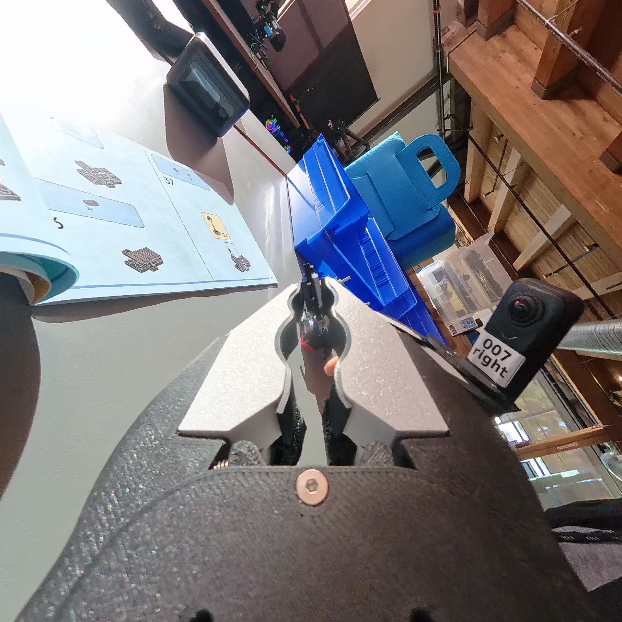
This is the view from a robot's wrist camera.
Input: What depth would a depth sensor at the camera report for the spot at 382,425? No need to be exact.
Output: 6cm.
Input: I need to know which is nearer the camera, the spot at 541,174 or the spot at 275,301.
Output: The spot at 275,301.
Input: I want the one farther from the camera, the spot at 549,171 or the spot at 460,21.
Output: The spot at 460,21.
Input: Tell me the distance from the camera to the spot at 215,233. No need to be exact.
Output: 23cm.
